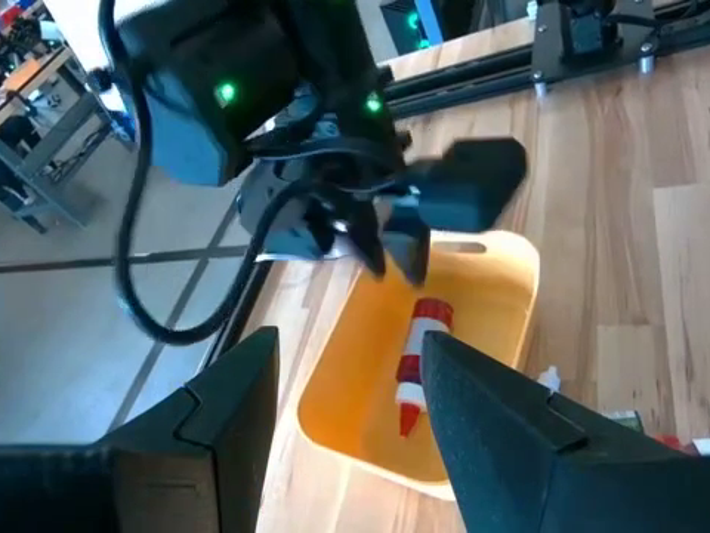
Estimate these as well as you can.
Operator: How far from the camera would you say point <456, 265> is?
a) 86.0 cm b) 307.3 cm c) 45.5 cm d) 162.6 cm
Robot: c) 45.5 cm
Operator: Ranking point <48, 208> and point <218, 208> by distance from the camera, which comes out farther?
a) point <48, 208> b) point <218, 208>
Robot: a) point <48, 208>
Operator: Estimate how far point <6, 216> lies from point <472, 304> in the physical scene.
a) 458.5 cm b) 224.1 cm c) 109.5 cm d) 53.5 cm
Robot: a) 458.5 cm
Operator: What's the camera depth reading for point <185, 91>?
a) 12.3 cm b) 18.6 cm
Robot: b) 18.6 cm
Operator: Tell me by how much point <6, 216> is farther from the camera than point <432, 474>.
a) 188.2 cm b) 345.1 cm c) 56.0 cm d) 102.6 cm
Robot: b) 345.1 cm
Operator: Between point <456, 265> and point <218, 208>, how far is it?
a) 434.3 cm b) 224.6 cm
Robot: b) 224.6 cm
